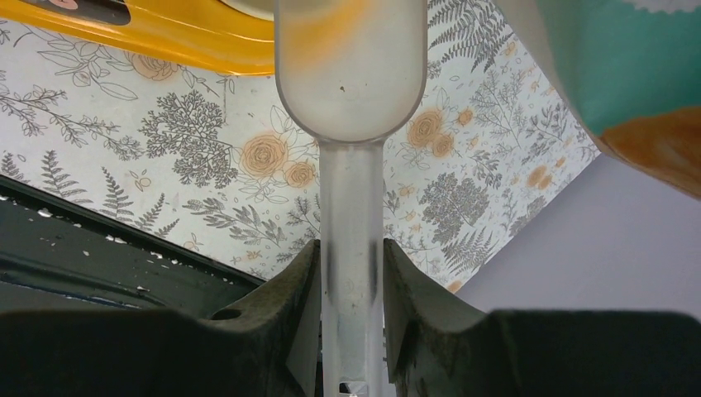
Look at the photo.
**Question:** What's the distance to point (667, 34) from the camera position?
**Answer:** 111 mm.

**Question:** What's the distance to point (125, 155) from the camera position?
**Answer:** 246 mm.

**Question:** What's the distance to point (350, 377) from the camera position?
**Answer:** 135 mm.

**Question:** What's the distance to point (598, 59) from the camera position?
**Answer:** 127 mm.

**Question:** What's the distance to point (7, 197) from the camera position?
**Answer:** 224 mm.

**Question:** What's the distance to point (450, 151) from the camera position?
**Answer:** 419 mm.

